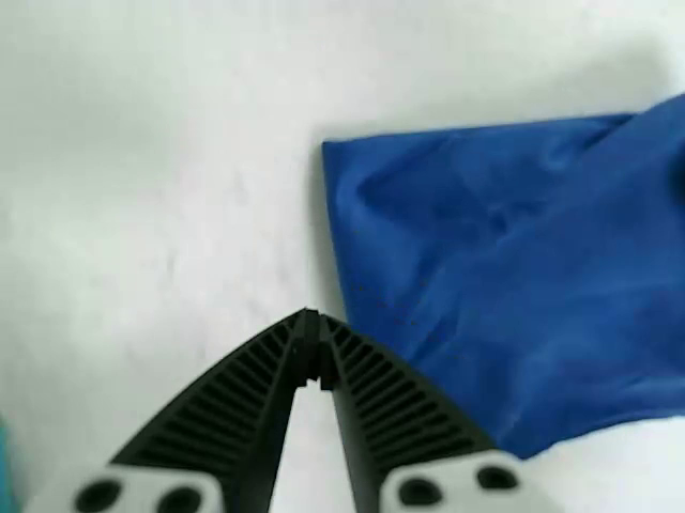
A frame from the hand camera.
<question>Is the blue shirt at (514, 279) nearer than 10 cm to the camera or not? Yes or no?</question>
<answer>No.</answer>
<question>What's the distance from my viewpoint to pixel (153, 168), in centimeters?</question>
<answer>19.1 cm.</answer>
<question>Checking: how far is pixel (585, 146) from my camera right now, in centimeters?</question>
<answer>19.0 cm.</answer>
